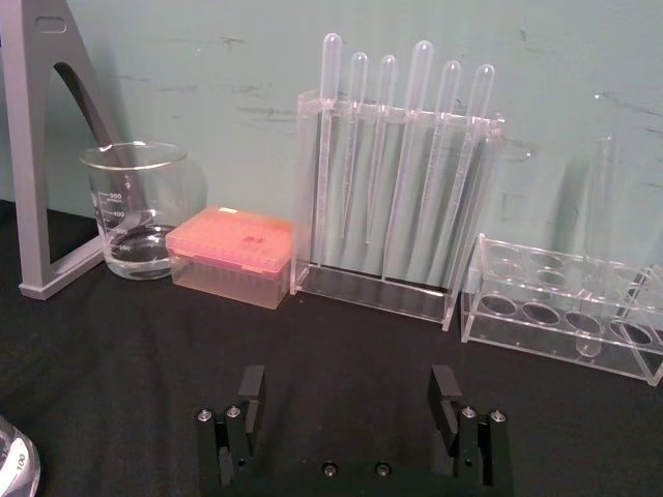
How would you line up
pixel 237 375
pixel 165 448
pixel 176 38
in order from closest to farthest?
pixel 165 448 < pixel 237 375 < pixel 176 38

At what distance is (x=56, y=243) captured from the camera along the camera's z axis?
0.452 metres

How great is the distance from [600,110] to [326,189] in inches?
9.46

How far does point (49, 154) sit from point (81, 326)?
0.268 m

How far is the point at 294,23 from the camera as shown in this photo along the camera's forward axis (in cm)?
35.1

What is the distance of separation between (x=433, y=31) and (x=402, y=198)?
14.3 cm

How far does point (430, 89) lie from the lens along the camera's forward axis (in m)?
0.344

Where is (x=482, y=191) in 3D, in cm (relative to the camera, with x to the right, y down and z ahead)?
(13.4, -5.0, 35.5)

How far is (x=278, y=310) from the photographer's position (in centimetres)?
37.6

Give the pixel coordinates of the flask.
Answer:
(13, 462)

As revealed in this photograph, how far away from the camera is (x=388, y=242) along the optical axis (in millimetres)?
415

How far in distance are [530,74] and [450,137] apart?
76mm

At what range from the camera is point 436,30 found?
0.325 m

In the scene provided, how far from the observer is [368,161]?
0.384 meters

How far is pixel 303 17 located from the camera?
1.137ft

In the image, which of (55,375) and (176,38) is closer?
(55,375)

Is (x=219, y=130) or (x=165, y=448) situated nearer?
(x=165, y=448)

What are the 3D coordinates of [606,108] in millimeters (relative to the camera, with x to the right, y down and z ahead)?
(219, -111, 318)
